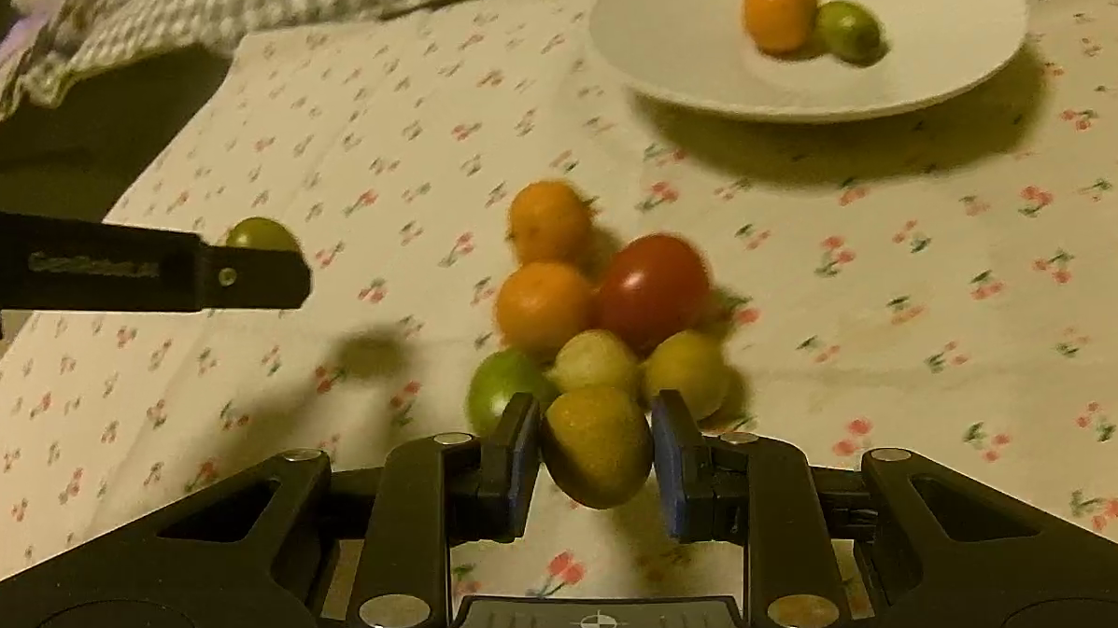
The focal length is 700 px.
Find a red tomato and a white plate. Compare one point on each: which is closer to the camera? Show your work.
Red tomato: pixel (654, 292), depth ~ 21.0 cm
White plate: pixel (694, 63), depth ~ 32.2 cm
Depths: 21.0 < 32.2
Closer: red tomato
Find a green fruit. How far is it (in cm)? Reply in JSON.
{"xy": [848, 31], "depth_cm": 30.2}
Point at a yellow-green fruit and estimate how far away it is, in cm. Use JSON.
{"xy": [598, 443], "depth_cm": 12.3}
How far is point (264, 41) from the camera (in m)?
0.50
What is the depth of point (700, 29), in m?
0.34
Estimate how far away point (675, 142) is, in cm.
30.4
